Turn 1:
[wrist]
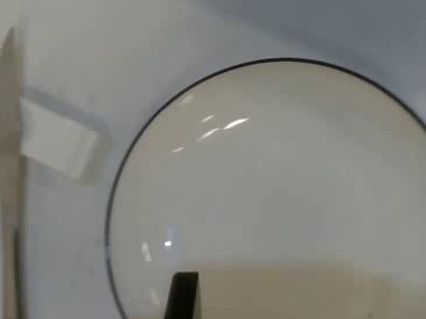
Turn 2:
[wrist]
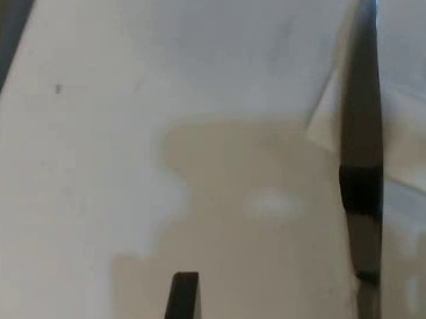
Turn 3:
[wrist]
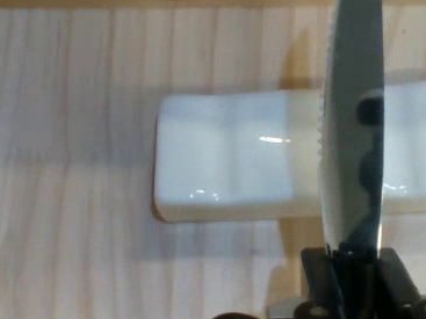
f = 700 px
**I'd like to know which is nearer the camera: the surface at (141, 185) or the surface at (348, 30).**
surface at (348, 30)

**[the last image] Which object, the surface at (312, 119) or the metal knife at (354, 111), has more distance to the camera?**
surface at (312, 119)

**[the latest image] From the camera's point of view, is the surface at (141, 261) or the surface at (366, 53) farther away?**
surface at (141, 261)

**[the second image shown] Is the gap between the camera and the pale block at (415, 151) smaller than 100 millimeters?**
no

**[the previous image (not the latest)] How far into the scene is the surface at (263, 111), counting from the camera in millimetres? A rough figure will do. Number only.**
295

